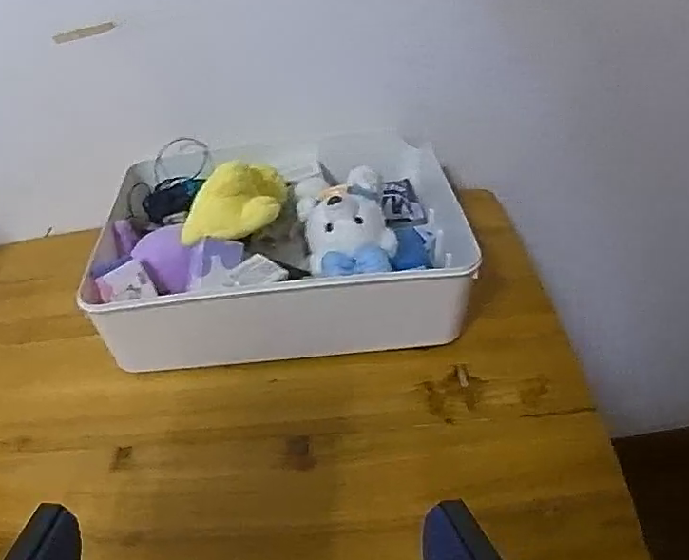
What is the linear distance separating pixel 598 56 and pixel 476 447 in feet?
1.483

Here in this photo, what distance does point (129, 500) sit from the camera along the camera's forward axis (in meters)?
0.385

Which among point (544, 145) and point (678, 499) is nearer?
point (544, 145)

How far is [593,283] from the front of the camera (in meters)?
0.794

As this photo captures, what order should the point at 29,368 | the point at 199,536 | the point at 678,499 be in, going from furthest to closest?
the point at 678,499 → the point at 29,368 → the point at 199,536

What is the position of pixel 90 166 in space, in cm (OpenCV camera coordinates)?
(-28.4, -13.4, 61.8)

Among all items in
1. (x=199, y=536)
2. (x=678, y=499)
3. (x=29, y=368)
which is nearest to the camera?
(x=199, y=536)

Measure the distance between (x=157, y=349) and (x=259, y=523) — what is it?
0.174 meters

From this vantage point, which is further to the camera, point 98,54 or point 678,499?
point 678,499

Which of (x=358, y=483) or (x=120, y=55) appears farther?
(x=120, y=55)

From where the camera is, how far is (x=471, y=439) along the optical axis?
1.376 feet

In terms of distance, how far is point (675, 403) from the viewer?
3.326 feet

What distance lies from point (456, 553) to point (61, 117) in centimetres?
62.4

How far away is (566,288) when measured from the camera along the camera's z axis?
79.6 centimetres

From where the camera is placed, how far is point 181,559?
34.8 centimetres

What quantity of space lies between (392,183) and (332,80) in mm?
127

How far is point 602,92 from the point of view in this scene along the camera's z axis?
612 millimetres

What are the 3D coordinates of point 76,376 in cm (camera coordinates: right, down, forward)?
(-23.9, 8.5, 48.3)

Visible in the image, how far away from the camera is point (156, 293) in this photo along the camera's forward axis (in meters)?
0.494

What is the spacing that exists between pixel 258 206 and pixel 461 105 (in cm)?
27.3

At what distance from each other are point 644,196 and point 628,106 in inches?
5.37

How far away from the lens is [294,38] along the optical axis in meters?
0.554

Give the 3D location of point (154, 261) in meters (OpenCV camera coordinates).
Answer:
(-0.166, -0.017, 0.498)
